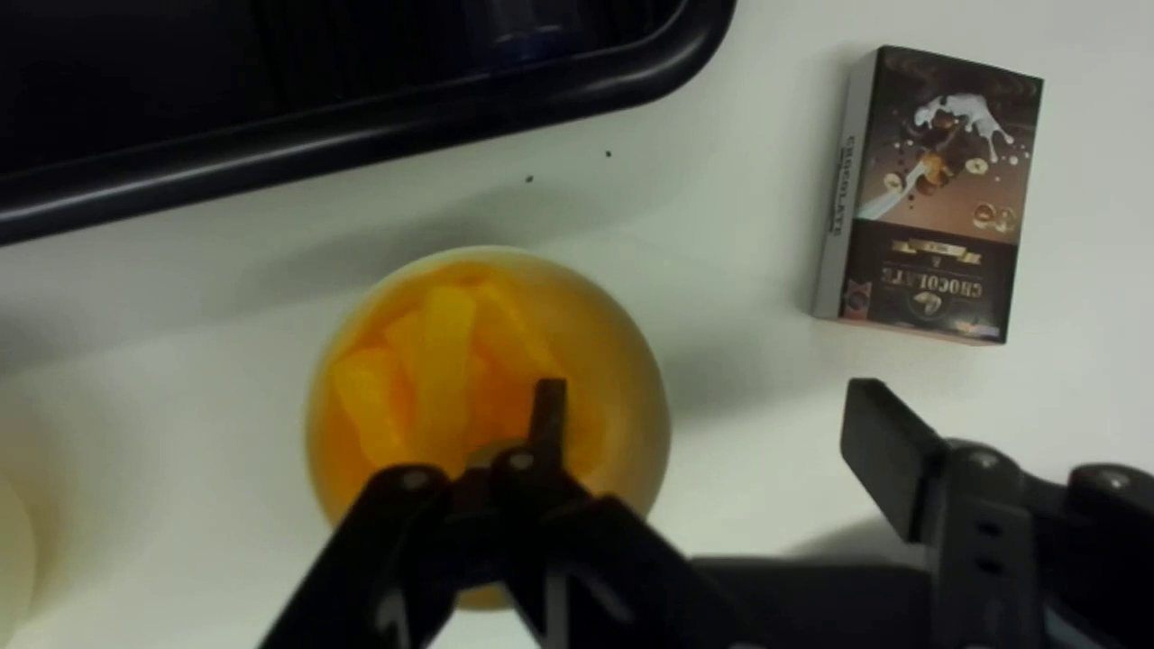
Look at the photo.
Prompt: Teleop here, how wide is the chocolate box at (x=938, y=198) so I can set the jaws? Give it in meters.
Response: 0.052 m

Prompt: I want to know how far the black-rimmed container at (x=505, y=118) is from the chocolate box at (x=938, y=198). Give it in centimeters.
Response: 12.2 cm

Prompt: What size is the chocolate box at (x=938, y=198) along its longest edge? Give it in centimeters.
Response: 7.7 cm

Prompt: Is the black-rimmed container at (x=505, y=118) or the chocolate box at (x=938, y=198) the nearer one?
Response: the black-rimmed container

